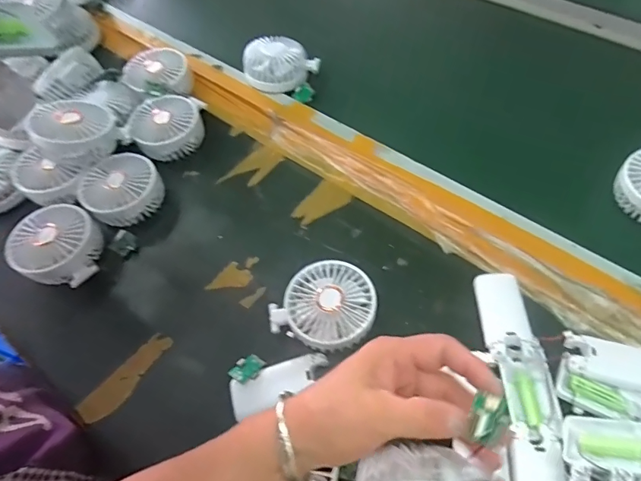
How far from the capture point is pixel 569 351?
1.327 feet

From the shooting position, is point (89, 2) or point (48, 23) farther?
point (89, 2)

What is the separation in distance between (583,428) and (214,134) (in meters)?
0.550

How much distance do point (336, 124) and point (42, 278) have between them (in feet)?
1.265

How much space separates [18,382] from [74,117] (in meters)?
0.312

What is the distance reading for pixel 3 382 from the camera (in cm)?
51.4

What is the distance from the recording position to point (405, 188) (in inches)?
20.44

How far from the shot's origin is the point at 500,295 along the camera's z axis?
1.442ft

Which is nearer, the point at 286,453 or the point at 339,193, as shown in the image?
the point at 286,453

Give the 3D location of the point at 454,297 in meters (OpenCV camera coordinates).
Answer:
(0.142, 0.060, 0.454)

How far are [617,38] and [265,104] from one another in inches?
21.27

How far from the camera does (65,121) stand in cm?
53.6

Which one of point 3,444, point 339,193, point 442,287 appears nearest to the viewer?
point 3,444

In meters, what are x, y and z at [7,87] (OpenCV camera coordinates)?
(-0.262, -0.129, 0.389)

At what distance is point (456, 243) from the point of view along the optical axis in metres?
0.484

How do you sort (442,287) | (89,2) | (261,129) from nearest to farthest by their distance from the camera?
(442,287)
(261,129)
(89,2)

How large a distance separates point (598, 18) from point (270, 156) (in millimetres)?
541

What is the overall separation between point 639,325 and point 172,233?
0.519 meters

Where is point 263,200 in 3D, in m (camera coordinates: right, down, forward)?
(-0.070, -0.050, 0.555)

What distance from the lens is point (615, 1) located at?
3.266 feet

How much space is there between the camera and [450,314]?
443 millimetres

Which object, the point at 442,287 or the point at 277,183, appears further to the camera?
the point at 277,183

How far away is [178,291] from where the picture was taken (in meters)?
0.559
